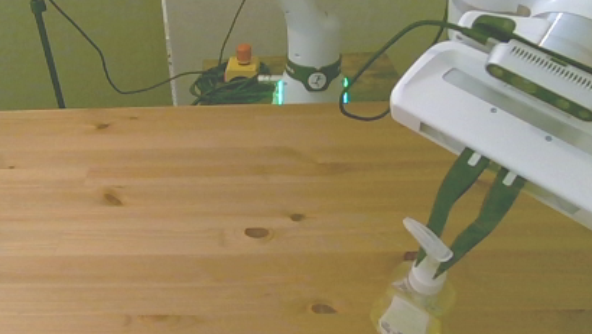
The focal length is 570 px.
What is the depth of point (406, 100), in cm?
47.3
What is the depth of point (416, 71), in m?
0.476
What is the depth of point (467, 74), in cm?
47.1
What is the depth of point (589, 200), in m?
0.408
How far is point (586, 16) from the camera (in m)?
0.433
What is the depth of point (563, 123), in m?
0.435
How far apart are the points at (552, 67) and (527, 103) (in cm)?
3.3
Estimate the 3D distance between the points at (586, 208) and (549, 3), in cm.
16.9
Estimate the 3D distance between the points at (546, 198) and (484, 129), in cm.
7.2
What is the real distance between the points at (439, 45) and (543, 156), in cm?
12.1
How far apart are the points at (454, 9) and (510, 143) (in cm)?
16.7
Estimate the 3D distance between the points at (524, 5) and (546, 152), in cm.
13.5
